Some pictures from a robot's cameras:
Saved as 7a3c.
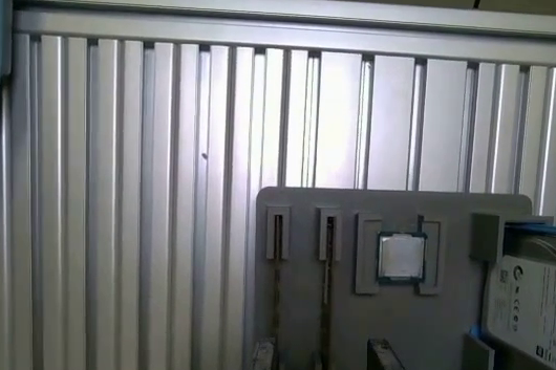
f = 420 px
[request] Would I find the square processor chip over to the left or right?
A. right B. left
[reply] A
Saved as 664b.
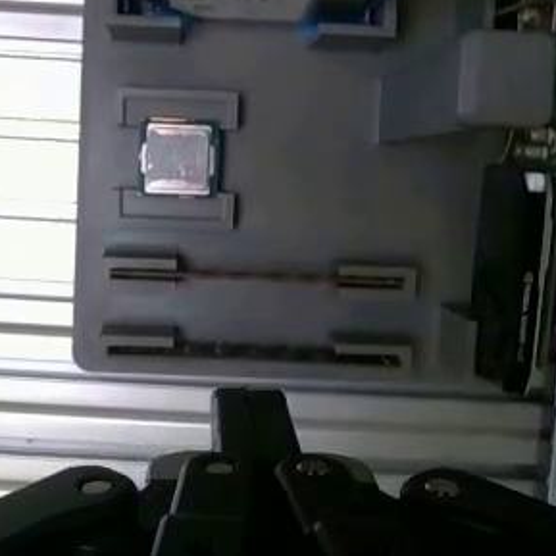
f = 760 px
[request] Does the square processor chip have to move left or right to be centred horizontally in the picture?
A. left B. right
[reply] B
